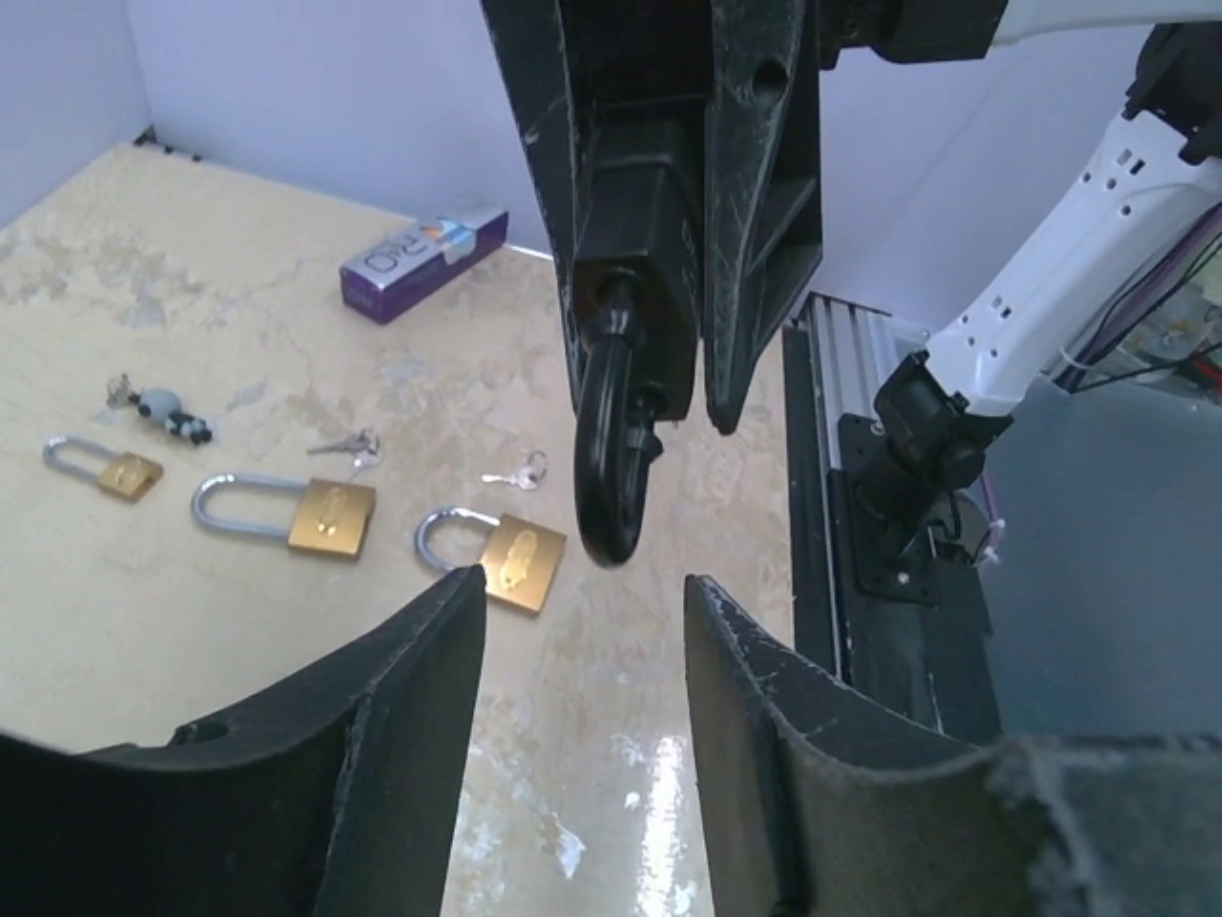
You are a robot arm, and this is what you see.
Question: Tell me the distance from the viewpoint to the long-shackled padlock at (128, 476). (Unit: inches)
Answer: 19.4 inches

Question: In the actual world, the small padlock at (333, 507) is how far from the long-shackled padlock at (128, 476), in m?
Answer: 0.134 meters

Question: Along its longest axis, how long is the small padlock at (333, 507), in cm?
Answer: 11.9 centimeters

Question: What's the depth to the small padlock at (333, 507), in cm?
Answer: 50.8 centimeters

